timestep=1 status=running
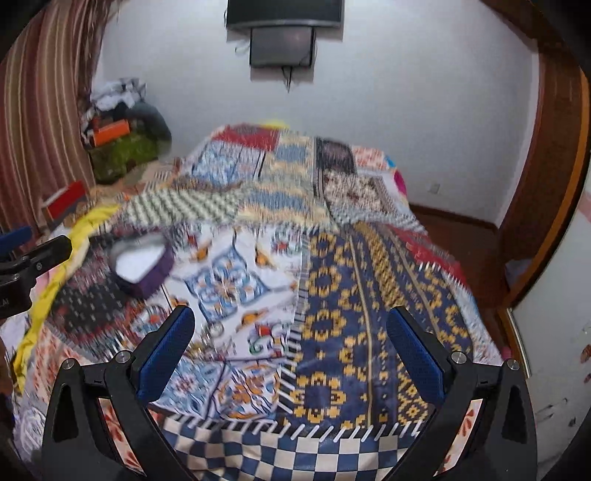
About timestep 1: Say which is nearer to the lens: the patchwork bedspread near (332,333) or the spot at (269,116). Looks like the patchwork bedspread near (332,333).
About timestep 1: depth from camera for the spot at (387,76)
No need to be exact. Depth: 1071 millimetres.
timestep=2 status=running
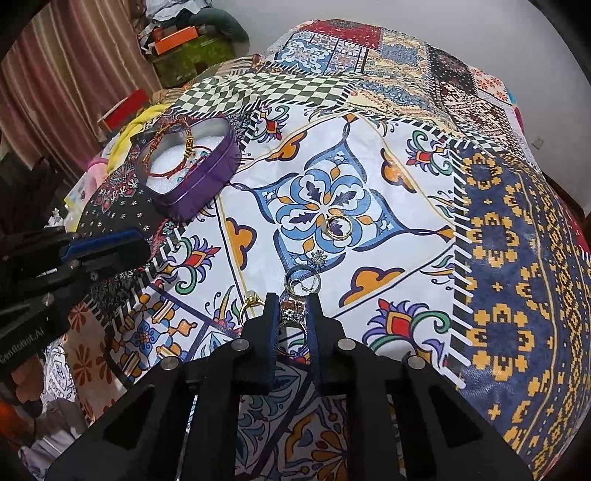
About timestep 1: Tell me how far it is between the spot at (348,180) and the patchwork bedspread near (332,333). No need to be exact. Just about 594 millimetres.
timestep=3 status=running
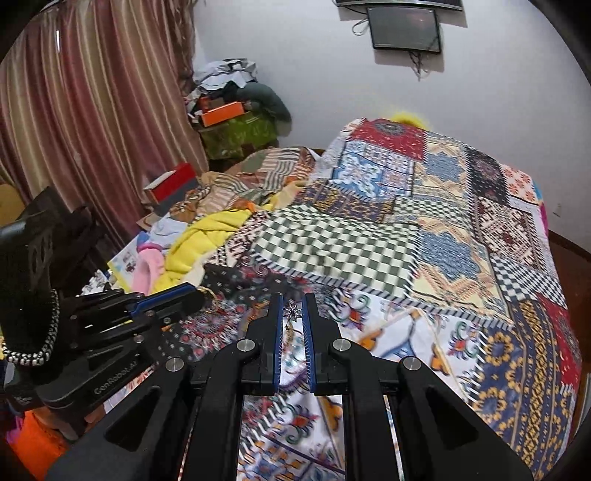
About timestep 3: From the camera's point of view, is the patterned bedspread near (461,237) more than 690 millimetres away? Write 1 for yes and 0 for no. 0
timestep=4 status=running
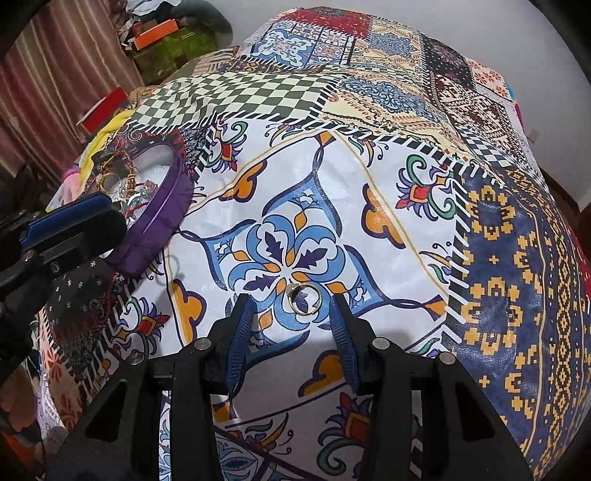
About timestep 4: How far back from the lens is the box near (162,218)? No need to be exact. Somewhere near 137 millimetres.
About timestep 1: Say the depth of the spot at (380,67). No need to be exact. 1040 millimetres from the camera.
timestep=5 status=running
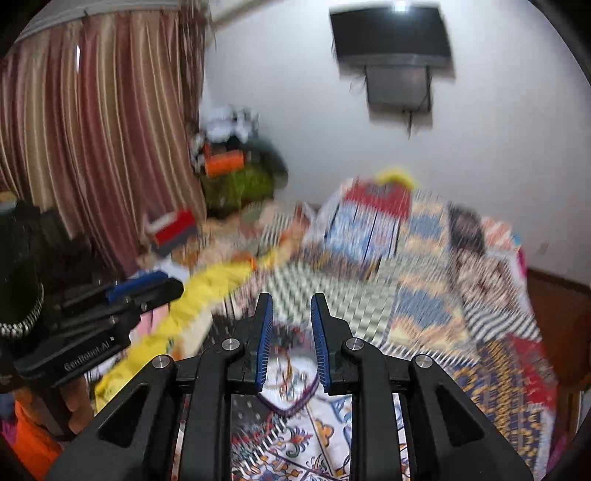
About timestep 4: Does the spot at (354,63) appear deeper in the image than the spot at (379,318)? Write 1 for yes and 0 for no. 1
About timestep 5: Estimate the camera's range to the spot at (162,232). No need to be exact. The spot at (162,232) sits about 1100 millimetres away.
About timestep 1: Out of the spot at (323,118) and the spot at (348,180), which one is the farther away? That would be the spot at (323,118).
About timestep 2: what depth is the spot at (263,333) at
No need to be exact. The camera is 87 millimetres from the spot at (263,333).
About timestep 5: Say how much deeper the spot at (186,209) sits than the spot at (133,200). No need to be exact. Something like 309 millimetres.
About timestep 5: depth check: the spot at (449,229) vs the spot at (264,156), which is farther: I think the spot at (264,156).
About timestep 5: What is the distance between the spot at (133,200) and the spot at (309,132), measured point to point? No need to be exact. roughly 1415 millimetres
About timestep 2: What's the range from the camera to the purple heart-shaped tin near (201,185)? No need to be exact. 163 millimetres or so.
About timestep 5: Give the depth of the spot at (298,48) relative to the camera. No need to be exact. The depth is 1179 millimetres.
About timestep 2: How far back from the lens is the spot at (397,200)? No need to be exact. The depth is 149 millimetres.
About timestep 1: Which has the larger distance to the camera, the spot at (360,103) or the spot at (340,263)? The spot at (360,103) is the farther one.
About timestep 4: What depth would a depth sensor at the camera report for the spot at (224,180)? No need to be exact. Its depth is about 157 millimetres.
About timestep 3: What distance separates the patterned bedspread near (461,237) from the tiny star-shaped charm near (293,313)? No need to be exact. It comes to 334 millimetres.
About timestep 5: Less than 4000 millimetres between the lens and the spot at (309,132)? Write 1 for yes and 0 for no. 1
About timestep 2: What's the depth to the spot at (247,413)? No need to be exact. About 89 millimetres.
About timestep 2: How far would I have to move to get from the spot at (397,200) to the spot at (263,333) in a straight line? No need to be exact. About 127 millimetres.
